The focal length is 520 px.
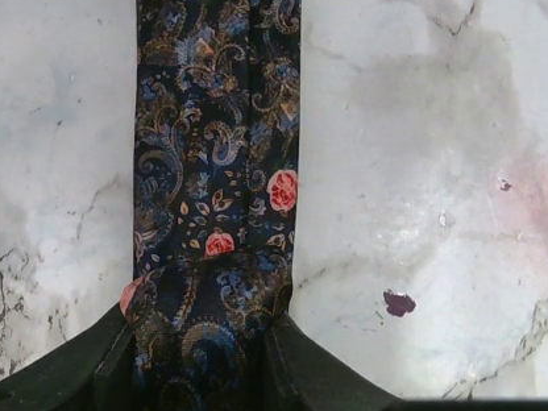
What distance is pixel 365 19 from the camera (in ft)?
0.574

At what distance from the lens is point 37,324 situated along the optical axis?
0.148 meters

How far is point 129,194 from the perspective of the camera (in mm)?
158

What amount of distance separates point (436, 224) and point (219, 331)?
85 millimetres

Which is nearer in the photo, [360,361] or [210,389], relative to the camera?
[210,389]

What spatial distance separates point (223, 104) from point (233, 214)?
33 mm

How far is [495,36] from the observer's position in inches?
6.94

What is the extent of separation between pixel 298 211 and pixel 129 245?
5.3cm

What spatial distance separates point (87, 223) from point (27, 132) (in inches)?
1.43

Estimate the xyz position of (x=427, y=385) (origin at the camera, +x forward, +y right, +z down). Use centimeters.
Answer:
(15.2, 4.5, 5.3)

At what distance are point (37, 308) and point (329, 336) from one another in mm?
89

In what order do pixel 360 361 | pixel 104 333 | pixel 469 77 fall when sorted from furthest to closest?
pixel 469 77 → pixel 360 361 → pixel 104 333

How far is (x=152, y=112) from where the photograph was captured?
0.507 feet

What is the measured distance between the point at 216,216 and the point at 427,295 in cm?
6.8

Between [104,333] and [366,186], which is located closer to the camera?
[104,333]

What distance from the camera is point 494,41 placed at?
6.93 inches

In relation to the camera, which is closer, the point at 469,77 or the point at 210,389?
the point at 210,389

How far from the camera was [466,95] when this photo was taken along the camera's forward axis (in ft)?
0.563

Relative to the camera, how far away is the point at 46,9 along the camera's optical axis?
0.169 m

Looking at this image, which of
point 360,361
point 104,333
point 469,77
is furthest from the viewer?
point 469,77

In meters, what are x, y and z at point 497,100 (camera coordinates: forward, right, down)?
(0.172, 0.070, -0.033)

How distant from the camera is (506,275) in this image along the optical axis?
6.32 inches

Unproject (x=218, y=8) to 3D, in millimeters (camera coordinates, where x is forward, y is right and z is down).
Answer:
(160, -17, -60)
